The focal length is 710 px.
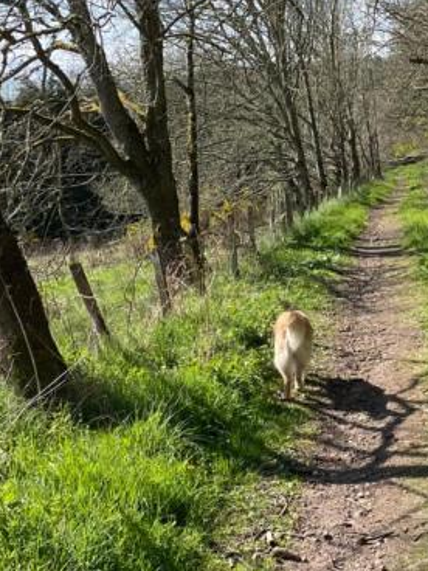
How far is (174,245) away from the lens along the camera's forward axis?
1089cm

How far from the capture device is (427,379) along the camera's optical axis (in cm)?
709

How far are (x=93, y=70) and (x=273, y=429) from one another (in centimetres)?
536

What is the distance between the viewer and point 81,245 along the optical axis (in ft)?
51.9

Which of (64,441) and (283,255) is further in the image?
(283,255)

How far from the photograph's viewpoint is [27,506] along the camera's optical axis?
4.42 m

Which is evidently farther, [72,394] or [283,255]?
[283,255]

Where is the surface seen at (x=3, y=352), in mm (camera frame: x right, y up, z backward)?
(-1665, -495, -6242)

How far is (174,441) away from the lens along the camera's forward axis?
18.8 ft

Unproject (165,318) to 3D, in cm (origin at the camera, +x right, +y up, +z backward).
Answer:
(-55, -35, -885)

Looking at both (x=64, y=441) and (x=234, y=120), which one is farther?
(x=234, y=120)

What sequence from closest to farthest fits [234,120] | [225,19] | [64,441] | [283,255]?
[64,441], [225,19], [283,255], [234,120]

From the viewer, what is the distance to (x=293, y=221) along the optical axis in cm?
1978

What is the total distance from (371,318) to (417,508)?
5067mm

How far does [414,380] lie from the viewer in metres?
7.19

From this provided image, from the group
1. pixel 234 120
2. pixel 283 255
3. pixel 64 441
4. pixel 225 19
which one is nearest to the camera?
pixel 64 441

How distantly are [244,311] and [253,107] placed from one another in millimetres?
13957

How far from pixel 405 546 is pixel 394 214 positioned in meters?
19.7

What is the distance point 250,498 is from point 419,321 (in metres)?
4.34

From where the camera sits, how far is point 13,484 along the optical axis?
4497mm

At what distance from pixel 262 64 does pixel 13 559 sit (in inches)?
690

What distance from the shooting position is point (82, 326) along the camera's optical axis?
394 inches

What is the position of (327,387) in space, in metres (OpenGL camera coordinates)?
(1.20, -1.02, -7.53)
